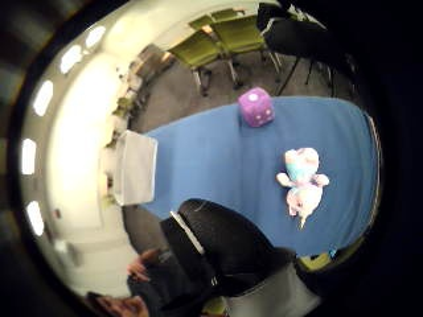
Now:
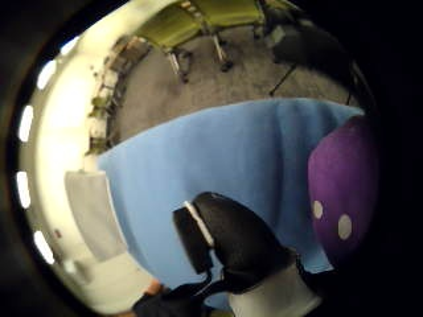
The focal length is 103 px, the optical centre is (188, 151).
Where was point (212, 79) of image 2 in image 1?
[226, 95]
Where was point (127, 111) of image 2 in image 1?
[150, 115]
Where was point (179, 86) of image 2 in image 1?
[199, 99]
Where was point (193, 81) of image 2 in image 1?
[211, 95]
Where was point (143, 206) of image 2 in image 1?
[186, 142]
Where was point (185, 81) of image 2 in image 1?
[205, 95]
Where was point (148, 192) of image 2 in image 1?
[192, 133]
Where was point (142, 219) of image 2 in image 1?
[182, 151]
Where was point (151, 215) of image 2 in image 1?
[190, 144]
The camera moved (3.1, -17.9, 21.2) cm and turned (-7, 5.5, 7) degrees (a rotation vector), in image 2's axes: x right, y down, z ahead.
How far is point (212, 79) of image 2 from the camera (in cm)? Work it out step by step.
In image 1: (226, 95)
Lens distortion: too large to triangulate
Depth ≈ 85.6 cm
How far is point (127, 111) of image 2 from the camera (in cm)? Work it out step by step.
In image 1: (150, 115)
Lens distortion: too large to triangulate
Depth ≈ 181.5 cm
